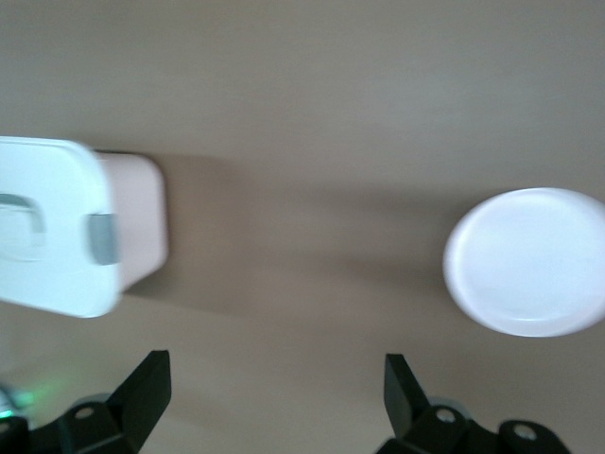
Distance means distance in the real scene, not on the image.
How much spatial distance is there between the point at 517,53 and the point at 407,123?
13.7cm

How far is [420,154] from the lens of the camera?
0.46 m

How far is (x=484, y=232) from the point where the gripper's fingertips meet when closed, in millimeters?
373

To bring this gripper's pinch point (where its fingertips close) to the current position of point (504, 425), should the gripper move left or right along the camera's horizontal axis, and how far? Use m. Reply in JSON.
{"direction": "right", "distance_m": 0.068}

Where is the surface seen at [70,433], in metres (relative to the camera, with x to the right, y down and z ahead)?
(-0.063, 0.055, 0.098)

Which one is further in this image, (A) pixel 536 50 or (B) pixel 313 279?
(B) pixel 313 279

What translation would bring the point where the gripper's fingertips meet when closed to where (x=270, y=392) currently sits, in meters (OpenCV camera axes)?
(-0.047, 0.218, 0.452)

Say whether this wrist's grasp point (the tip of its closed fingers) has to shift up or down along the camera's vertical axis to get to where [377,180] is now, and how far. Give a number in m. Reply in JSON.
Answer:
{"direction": "up", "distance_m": 0.124}

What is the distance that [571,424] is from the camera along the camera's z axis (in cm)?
47.3

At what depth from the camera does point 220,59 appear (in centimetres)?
51.5

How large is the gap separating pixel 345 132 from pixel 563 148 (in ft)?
0.83

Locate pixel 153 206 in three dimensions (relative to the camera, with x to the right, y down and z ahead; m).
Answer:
(-0.232, -0.033, 0.559)

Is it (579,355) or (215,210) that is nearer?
(579,355)

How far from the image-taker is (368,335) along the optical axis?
537mm

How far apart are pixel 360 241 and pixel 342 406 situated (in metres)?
0.27

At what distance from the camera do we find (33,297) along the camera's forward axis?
519 millimetres

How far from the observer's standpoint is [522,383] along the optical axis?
0.48 meters

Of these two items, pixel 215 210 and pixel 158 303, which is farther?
pixel 158 303

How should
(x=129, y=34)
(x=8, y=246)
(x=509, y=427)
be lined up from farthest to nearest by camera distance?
1. (x=129, y=34)
2. (x=8, y=246)
3. (x=509, y=427)

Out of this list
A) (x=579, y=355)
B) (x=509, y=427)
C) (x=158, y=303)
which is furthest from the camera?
(x=158, y=303)

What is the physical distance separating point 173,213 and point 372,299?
34.5 cm

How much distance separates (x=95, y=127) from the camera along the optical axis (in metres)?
0.61

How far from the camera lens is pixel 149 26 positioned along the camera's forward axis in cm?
53.9

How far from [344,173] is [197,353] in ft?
1.36

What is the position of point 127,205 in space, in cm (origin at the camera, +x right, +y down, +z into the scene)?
(-24.1, -3.1, 49.4)

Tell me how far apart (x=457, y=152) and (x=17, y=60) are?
0.74 meters

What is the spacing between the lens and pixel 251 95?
0.51 meters
